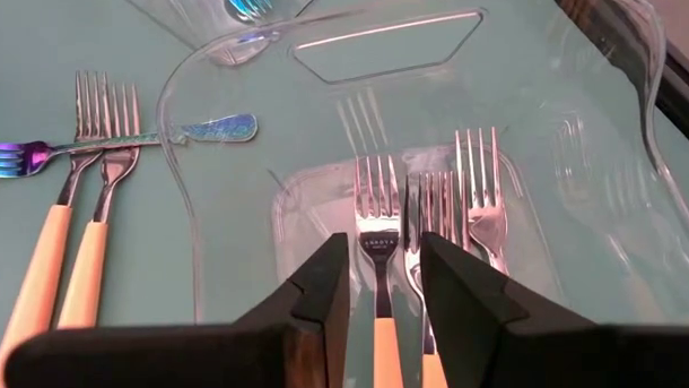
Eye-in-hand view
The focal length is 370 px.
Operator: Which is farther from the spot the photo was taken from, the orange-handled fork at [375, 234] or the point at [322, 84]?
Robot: The point at [322, 84]
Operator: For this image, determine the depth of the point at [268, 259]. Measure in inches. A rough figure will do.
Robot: 8 inches
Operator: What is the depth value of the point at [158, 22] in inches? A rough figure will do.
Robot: 11 inches
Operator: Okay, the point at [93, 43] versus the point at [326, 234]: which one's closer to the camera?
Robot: The point at [326, 234]
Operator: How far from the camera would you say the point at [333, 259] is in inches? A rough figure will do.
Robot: 3 inches
